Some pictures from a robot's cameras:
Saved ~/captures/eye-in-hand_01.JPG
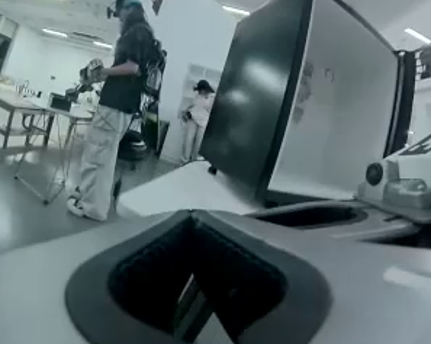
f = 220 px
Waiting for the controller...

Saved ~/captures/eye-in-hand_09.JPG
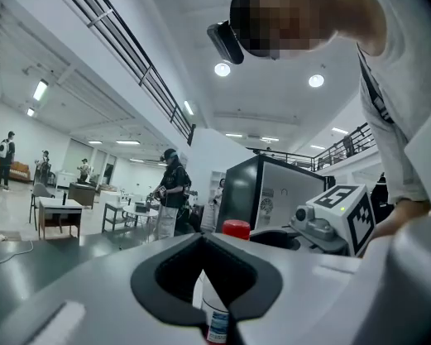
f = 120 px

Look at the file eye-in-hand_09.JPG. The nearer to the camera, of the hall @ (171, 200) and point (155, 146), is the hall @ (171, 200).
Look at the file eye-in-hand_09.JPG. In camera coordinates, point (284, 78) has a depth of 3.9 metres.
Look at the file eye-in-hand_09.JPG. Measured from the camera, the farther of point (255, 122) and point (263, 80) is point (255, 122).
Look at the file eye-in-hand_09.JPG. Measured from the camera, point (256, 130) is 7.7 metres away.
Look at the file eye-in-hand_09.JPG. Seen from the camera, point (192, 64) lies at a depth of 3.6 metres.
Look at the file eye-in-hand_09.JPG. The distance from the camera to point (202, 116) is 6.3 metres.
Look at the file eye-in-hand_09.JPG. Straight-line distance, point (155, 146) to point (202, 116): 3.1 metres.
